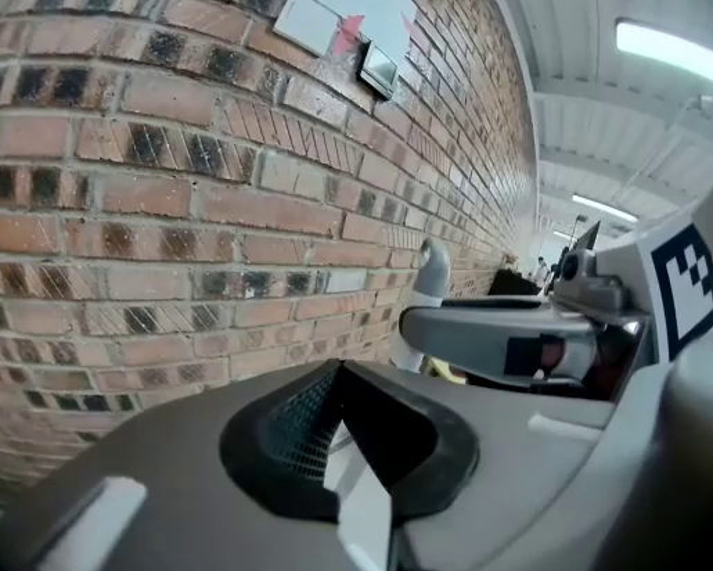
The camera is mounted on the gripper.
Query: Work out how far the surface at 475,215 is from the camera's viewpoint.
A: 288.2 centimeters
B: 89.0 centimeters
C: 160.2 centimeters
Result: B: 89.0 centimeters
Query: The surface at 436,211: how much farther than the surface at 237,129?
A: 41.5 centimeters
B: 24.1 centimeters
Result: A: 41.5 centimeters
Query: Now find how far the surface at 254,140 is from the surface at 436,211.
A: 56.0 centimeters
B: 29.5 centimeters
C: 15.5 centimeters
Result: A: 56.0 centimeters
